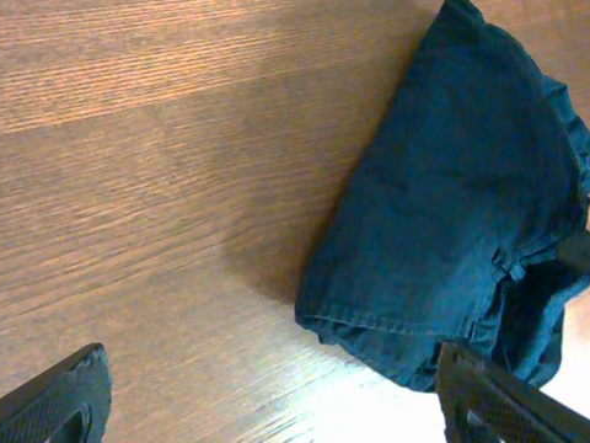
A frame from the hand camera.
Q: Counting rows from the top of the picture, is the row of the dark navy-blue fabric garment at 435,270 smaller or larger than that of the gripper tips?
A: smaller
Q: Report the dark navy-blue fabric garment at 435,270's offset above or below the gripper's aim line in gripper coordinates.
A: down: 2.9 in
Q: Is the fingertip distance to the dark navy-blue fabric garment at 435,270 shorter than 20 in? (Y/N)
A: Y
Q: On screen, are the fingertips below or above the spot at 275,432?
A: above
